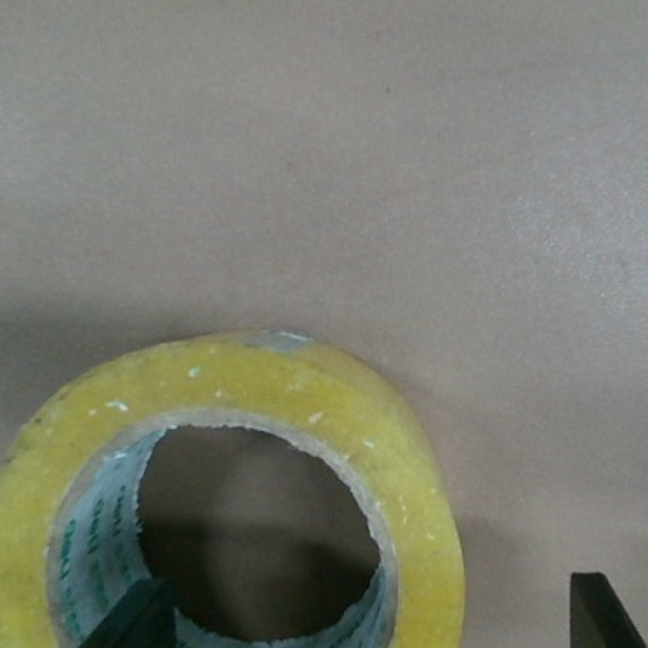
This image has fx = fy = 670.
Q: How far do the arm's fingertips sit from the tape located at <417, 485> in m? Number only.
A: 0.036
